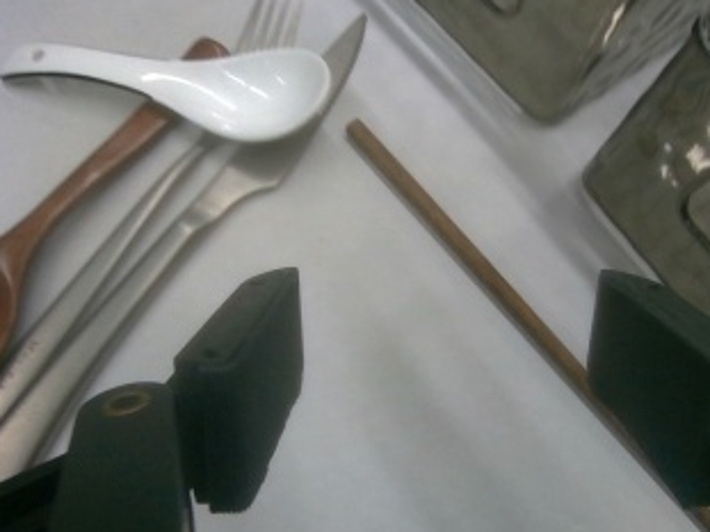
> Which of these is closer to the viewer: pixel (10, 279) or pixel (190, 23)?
pixel (10, 279)
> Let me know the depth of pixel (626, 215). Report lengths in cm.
17.8 cm
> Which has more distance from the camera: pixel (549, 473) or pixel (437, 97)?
pixel (437, 97)
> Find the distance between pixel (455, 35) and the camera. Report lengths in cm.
21.7 cm
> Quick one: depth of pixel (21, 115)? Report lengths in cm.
20.5 cm
